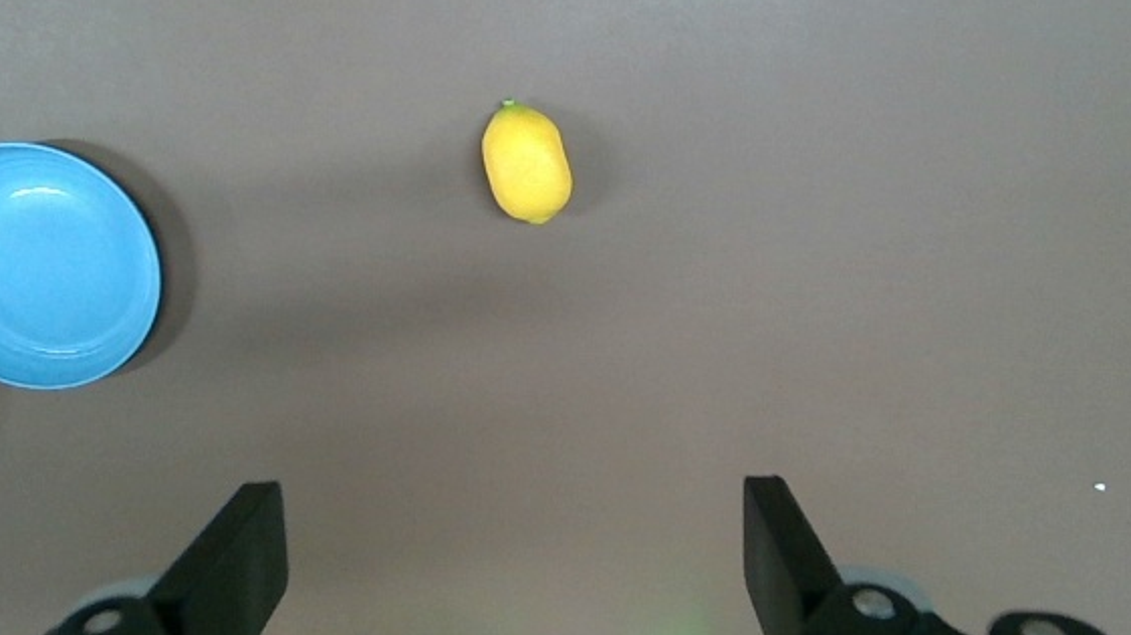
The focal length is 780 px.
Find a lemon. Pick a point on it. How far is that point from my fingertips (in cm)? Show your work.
Where the fingertips would meet: pixel (515, 489), depth ≈ 16.4 cm
Lemon: pixel (529, 172), depth ≈ 55.0 cm
Forward = object depth - fingertip depth = 55.0 - 16.4 = 38.6 cm
Right of the fingertips ≈ -1.6 cm
Down from the fingertips ≈ -8.3 cm
Distance = √(forward² + right² + down²) = √(38.6² + (-1.6)² + (-8.3)²) = 39.5 cm
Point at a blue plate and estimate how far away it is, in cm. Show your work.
Position in the image: (35, 250)
Edges: (39, 146), (39, 388)
Apparent size = 388 - 146 = 242 px
Physical size ≈ 19.6 cm
Distance = focal length × physical size / apparent size = 780 × 19.6 / 242 = 63.2 cm
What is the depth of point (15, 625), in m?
0.69
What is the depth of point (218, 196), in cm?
61.2
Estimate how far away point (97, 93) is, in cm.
59.5
